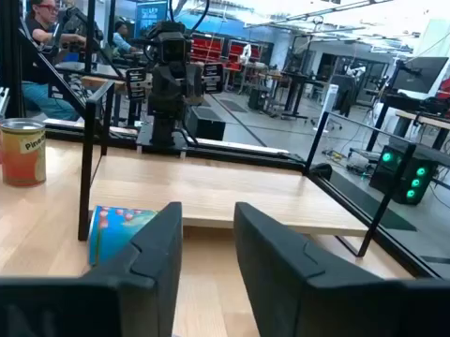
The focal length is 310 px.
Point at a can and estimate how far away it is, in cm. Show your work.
Pixel: (23, 130)
Edge pixels: (22, 119), (24, 185)
Size in pixels = √((24 − 22)² + (185 − 119)²) = 66 px
Actual size ≈ 10.6 cm
Distance = focal length × actual size ÷ size in pixels = 310 × 10.6 ÷ 66 = 49.8 cm
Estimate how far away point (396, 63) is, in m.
3.255
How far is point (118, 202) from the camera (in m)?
0.407
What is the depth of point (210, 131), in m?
1.857
